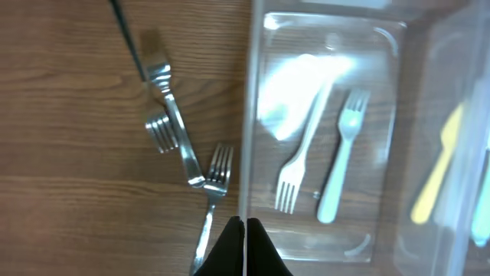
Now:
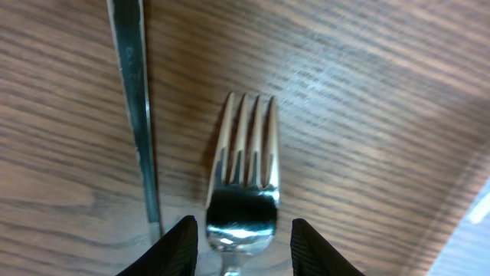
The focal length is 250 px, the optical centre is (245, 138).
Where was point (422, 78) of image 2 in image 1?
out of view
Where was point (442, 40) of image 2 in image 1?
out of view
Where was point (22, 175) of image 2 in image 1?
[98, 78]
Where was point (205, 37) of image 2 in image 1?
[145, 10]
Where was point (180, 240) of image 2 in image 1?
on the gripper
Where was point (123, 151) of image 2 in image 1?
[129, 58]
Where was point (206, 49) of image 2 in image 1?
[146, 13]
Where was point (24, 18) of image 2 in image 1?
[89, 22]
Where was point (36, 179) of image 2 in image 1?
[102, 78]
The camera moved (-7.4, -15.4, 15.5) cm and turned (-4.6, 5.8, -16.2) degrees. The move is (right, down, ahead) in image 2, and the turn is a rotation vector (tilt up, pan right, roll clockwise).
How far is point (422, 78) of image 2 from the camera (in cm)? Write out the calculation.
Match in image 1: out of view, so can't triangulate
Depth by eye ≈ 10.2 cm
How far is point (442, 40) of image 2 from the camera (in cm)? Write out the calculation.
Match in image 1: out of view, so can't triangulate
Depth by eye ≈ 9.9 cm
